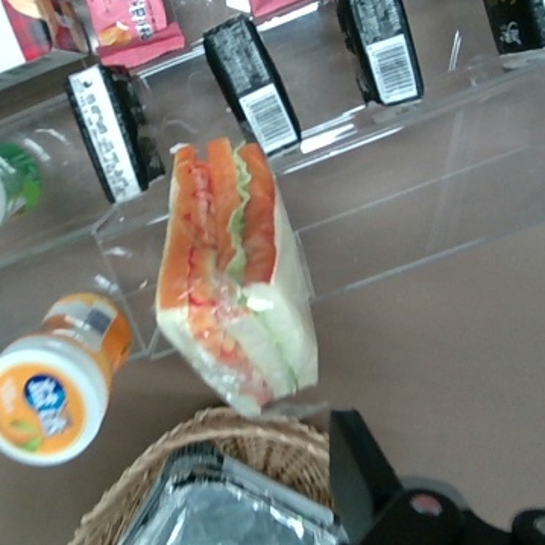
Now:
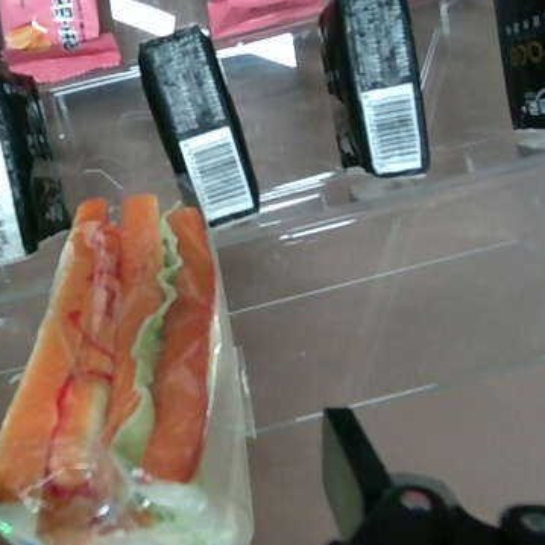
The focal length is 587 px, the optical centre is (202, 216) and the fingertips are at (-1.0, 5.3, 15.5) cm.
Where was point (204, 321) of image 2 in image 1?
[269, 208]
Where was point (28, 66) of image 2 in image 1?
[115, 56]
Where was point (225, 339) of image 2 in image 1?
[285, 223]
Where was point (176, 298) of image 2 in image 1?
[250, 198]
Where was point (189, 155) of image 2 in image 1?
[246, 107]
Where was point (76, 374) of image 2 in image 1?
[196, 246]
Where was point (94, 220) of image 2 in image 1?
[188, 160]
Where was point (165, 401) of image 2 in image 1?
[251, 252]
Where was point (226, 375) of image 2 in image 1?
[287, 240]
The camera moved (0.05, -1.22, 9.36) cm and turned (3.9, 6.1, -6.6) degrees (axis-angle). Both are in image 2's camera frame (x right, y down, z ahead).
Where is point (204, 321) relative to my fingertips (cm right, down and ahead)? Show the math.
Match in image 1: (269, 208)
Lens distortion: small
With the camera's turn undone = (269, 208) rotated by (-3.9, -6.1, 6.6) degrees = (205, 252)
Disparity in y = 252 - 321 = -69 px
Pixels from centre = 252 - 216 = 36 px
Depth = (focal length * move down - pixels from centre * move ahead) / disparity = (587 * (-1.22) - 36 * 9.36) / (-69) = (-716.14 - 336.96) / (-69) = -1053.1 / (-69) = 15.3 cm
Right of the camera = (x - centre x) * depth / focal length = (204 - 202) * 15.3 / 587 = 0.1 cm
Down from the camera = (y - centre y) * depth / focal length = (321 - 216) * 15.3 / 587 = 2.7 cm
From the fingertips = (right, down, depth) - fingertips = (0.1, 2.7, 15.3) - (-1.0, 5.3, 15.5) = (1.1, -2.6, -0.2) cm
Between the fingers? no
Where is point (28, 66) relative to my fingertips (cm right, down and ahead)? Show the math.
Match in image 1: (115, 56)
Lens distortion: small
With the camera's turn undone = (115, 56) rotated by (-3.9, -6.1, 6.6) degrees = (69, 83)
Disparity in x = 69 - 28 = 41 px
Pixels from centre = 69 - 202 = -133 px
Depth = (focal length * move right - pixels from centre * move ahead) / disparity = (587 * 0.05 - (-133) * 9.36) / 41 = (29.35 - (-1244.88)) / 41 = 1274.23 / 41 = 31.1 cm
Right of the camera = (x - centre x) * depth / focal length = (28 - 202) * 31.1 / 587 = -9.2 cm
Down from the camera = (y - centre y) * depth / focal length = (66 - 216) * 31.1 / 587 = -7.9 cm
From the fingertips = (right, down, depth) - fingertips = (-9.2, -7.9, 31.1) - (-1.0, 5.3, 15.5) = (-8.2, -13.2, 15.6) cm
Between the fingers? no
